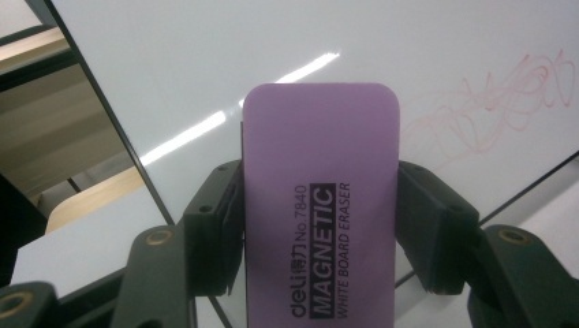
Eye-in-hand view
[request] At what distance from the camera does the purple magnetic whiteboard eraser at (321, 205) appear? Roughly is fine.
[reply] ~8 centimeters.
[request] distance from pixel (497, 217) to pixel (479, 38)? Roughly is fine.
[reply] ~13 centimeters.
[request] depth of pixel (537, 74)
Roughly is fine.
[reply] ~21 centimeters.
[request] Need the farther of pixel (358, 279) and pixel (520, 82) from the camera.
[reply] Pixel (520, 82).
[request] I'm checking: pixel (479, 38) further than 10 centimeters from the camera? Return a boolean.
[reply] True
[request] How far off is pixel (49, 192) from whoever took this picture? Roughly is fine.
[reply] ~124 centimeters.
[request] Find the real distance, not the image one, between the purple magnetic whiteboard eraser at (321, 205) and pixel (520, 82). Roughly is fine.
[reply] ~21 centimeters.
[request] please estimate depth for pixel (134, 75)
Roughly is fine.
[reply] ~16 centimeters.
